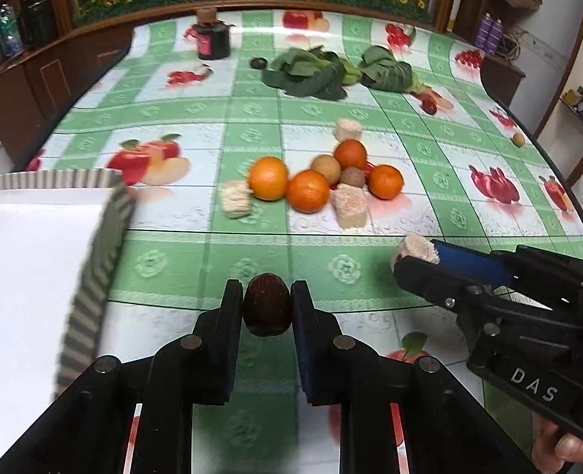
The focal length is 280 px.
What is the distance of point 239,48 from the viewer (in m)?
0.427

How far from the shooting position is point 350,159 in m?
0.228

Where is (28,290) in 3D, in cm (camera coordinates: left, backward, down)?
(19.5, -14.0, 4.5)

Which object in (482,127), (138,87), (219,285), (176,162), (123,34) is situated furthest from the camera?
(123,34)

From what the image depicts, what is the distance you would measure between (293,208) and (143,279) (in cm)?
12.5

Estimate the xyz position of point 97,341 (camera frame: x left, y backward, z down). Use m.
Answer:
(0.123, -0.142, 0.070)

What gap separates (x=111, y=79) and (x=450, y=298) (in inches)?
20.60

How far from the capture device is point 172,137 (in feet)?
0.856

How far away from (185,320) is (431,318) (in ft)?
0.548

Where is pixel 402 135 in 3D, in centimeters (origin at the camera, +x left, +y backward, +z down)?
(-13.4, -30.3, -11.8)

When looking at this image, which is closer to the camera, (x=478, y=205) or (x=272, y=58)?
(x=478, y=205)

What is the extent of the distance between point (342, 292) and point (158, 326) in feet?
0.398

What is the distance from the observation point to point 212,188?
22.6 cm

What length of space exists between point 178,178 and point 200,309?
0.122 meters

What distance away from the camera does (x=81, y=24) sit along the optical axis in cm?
72.8

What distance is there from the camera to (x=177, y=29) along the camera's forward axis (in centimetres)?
41.7

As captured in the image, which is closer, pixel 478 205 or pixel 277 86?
pixel 478 205

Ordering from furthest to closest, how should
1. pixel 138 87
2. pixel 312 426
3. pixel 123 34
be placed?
1. pixel 123 34
2. pixel 138 87
3. pixel 312 426

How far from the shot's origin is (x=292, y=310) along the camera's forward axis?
4.48 inches

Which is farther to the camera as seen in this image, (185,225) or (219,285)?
(185,225)

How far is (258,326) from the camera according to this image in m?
0.113

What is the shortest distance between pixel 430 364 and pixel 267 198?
167 millimetres

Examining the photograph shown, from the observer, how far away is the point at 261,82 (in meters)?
0.345
